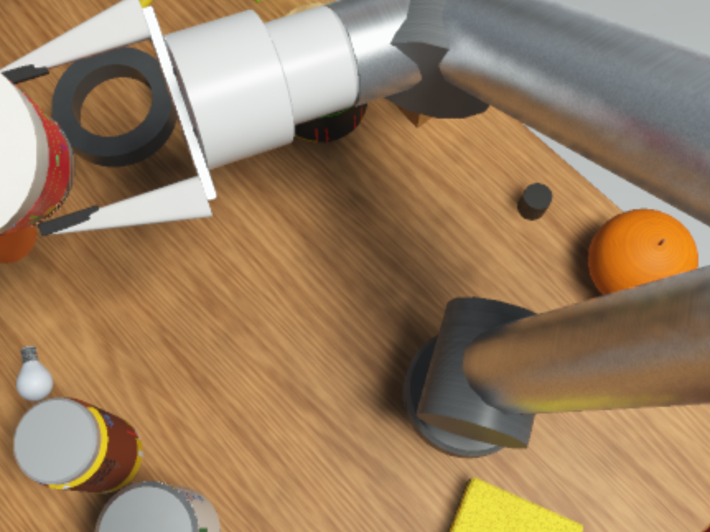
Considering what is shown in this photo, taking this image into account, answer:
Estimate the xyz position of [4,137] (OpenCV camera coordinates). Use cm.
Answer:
(-13.1, -4.8, 29.3)

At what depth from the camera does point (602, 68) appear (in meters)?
0.356

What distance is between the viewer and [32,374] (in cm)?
65.9

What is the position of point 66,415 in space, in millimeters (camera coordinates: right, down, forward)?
(-202, 105, 549)

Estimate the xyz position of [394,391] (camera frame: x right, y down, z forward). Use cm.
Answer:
(3.3, 10.7, 68.9)

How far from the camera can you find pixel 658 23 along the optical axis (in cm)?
164.3

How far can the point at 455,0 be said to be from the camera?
1.459ft

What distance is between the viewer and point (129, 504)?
552 mm

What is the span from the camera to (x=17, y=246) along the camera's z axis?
2.268ft

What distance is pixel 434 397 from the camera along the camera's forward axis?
0.556 m

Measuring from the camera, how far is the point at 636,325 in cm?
37.8

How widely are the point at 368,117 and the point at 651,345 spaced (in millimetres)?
452

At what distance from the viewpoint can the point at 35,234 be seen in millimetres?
724
